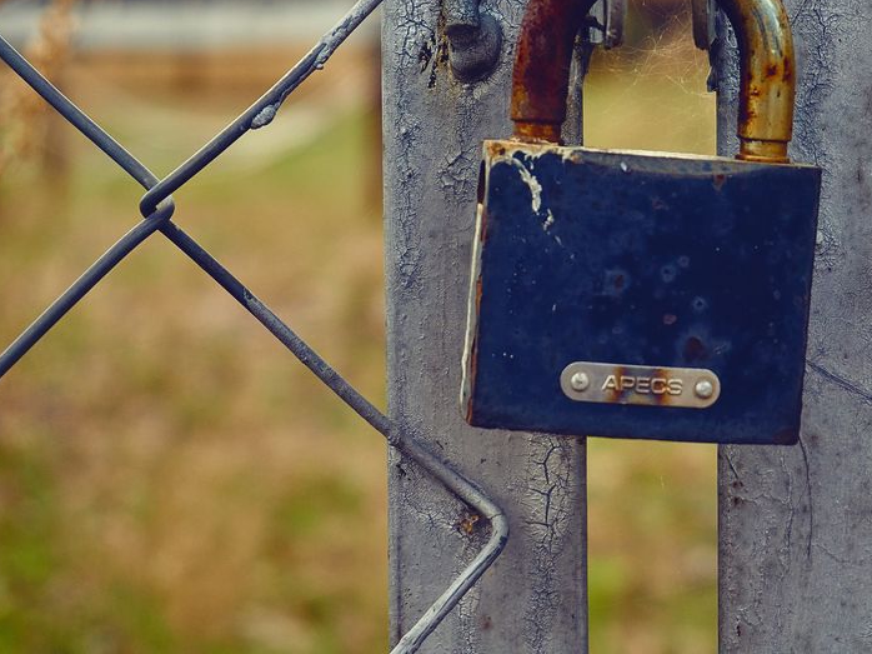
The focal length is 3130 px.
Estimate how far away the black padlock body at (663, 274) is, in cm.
58.7
